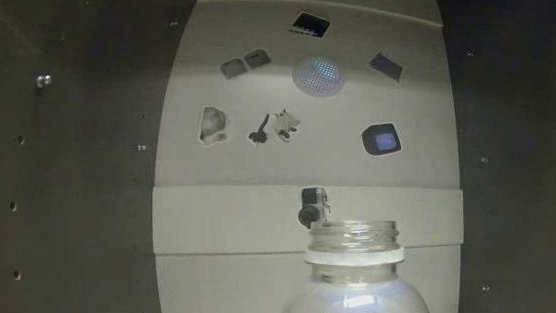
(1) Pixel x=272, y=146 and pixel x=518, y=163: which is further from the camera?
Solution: Pixel x=272, y=146
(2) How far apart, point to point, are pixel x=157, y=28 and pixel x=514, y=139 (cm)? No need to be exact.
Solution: Approximately 39 cm
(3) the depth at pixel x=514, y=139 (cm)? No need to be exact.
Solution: Approximately 27 cm
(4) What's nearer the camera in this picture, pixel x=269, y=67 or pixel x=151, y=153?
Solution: Pixel x=151, y=153
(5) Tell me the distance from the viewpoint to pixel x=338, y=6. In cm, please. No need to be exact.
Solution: Approximately 42 cm
